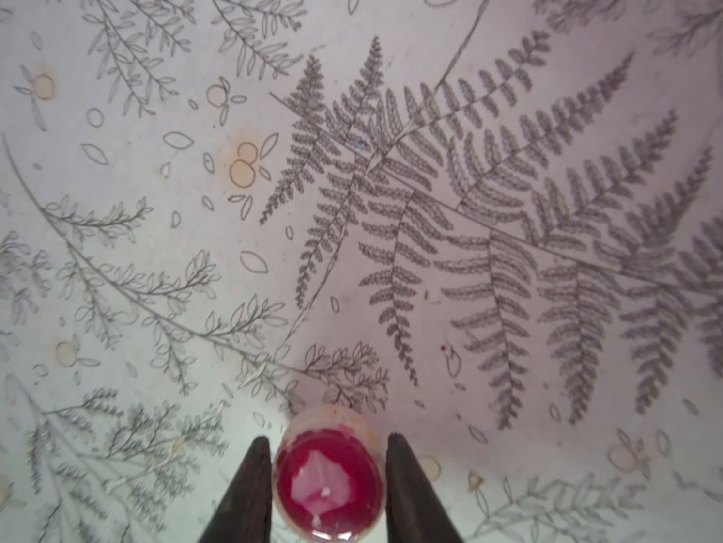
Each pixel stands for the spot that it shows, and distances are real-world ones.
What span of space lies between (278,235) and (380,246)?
0.105ft

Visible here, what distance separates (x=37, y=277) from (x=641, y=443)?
7.97 inches

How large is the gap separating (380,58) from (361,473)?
0.105 metres

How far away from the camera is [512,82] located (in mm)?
96

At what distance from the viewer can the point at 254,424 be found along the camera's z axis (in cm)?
10.7

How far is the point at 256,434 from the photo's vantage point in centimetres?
10.8

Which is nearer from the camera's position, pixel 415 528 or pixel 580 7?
pixel 415 528

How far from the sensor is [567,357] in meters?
0.105

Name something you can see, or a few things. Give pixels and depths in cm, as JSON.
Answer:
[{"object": "fern-printed table", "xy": [521, 189], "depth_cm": 10.0}, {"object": "lid", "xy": [328, 485], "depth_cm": 7.8}]

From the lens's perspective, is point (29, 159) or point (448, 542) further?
point (29, 159)

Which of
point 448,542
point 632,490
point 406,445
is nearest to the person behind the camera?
point 448,542

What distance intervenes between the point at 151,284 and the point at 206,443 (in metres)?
0.055

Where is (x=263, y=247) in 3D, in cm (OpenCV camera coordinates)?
(-3.2, -0.7, 10.1)

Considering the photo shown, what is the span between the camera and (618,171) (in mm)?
99

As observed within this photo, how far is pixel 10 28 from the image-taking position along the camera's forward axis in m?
0.093

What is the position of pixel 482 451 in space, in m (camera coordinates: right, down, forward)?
(0.038, 0.053, 0.108)

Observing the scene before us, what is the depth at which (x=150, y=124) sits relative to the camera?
3.80 inches

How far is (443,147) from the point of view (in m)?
0.098
